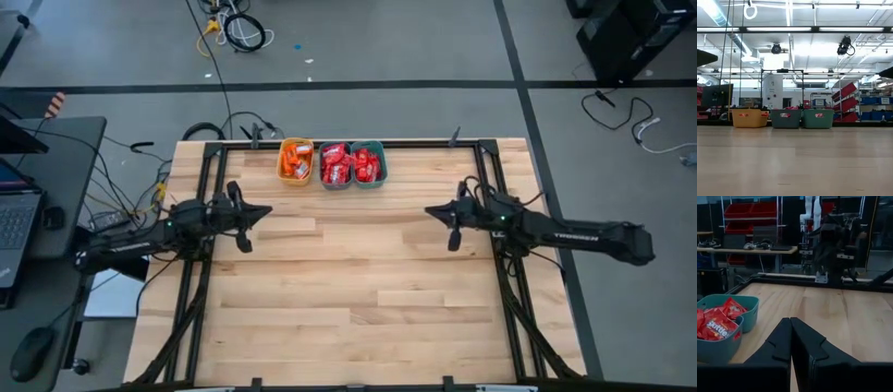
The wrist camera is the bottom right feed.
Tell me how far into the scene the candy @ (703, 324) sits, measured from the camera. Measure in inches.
12.9 in

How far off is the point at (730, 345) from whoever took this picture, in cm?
30.9 cm

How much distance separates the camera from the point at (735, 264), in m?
3.593 m

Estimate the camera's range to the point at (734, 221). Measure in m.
3.524 m

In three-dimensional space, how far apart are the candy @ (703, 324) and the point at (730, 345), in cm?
7.5 cm

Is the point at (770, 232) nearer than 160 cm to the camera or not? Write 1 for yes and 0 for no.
0

